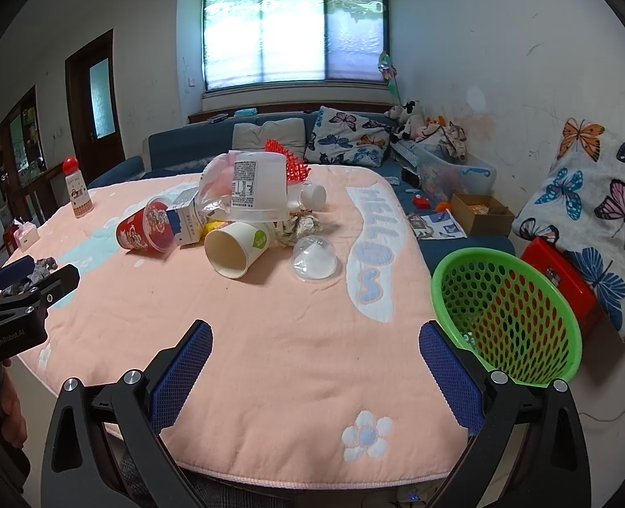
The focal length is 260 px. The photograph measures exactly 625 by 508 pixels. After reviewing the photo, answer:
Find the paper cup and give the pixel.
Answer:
(235, 248)

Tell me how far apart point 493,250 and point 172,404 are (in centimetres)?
46.7

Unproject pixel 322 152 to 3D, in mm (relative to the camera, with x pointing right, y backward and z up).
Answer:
(72, -1777, 745)

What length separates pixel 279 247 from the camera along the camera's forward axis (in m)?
0.375

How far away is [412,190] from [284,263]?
1.184 m

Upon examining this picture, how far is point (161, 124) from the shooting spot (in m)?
1.881

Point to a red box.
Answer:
(561, 277)

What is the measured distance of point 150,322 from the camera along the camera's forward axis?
10.05 inches

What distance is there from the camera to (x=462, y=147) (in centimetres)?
118.9

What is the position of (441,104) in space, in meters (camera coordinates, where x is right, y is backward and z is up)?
(0.891, -1.378, 1.031)

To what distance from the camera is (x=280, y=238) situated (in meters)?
0.359

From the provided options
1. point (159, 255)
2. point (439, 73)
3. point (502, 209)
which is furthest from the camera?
point (439, 73)

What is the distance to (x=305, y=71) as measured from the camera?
2240mm

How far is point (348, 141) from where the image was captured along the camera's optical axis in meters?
1.759

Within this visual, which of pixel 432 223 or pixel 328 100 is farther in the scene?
pixel 328 100

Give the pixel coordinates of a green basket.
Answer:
[505, 311]

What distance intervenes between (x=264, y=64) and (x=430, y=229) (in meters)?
2.496

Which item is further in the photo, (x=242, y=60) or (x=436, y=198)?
(x=242, y=60)

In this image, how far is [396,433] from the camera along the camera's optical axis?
0.162 metres

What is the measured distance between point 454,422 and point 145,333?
33.0 centimetres
